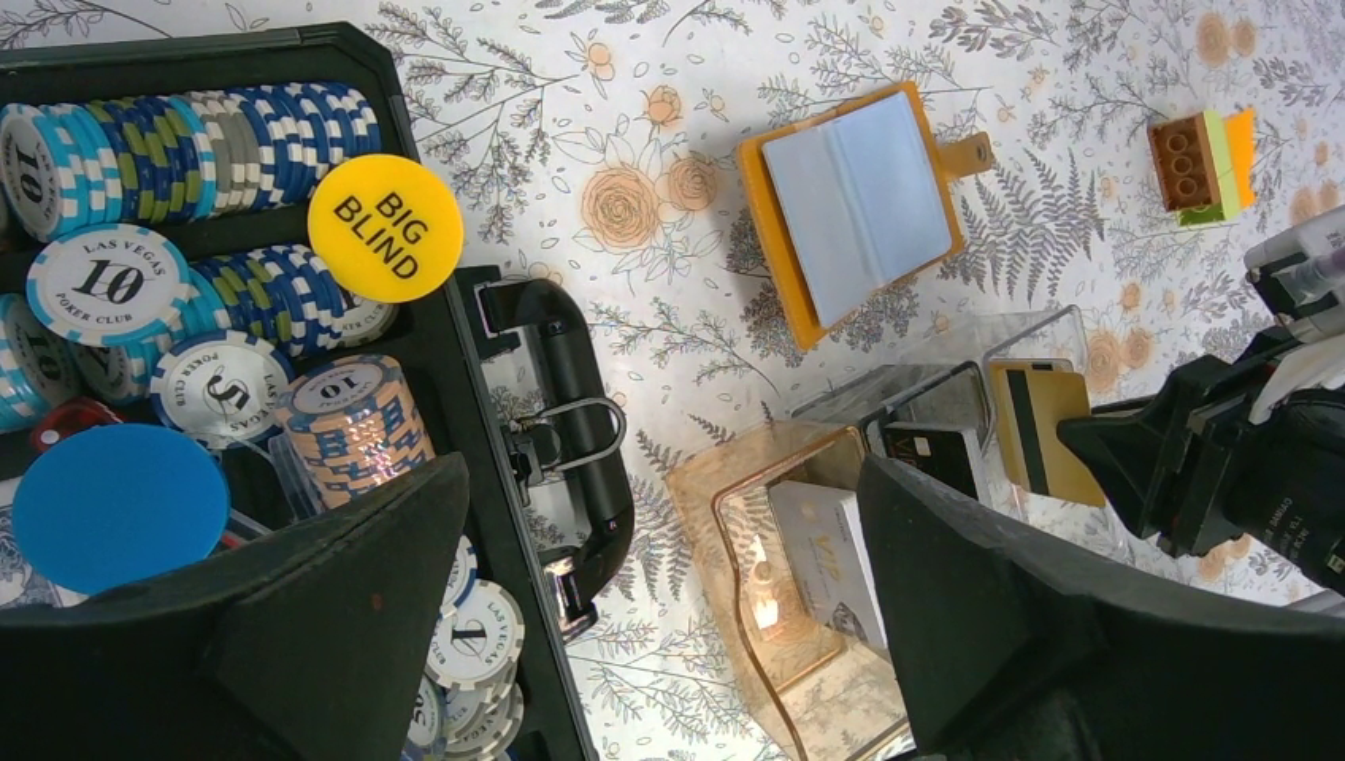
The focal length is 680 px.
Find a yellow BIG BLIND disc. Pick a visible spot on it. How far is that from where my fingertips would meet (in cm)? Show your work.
Where the fingertips would meet: at (665, 473), depth ≈ 14.9 cm
Yellow BIG BLIND disc: at (384, 227), depth ≈ 23.2 cm
Ahead = object depth - fingertip depth = 23.2 - 14.9 = 8.3 cm
Right of the fingertips ≈ -9.8 cm
Down from the fingertips ≈ -7.4 cm
Straight-line distance = √(ahead² + right² + down²) = √(8.3² + (-9.8)² + (-7.4)²) = 14.8 cm
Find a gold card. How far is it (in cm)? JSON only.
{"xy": [1039, 430], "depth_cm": 39.1}
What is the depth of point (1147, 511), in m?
0.324
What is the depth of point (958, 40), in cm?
40.9
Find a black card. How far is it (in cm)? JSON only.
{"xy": [938, 454], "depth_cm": 36.7}
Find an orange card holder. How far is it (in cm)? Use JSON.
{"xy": [858, 208], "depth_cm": 37.2}
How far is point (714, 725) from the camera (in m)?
0.371
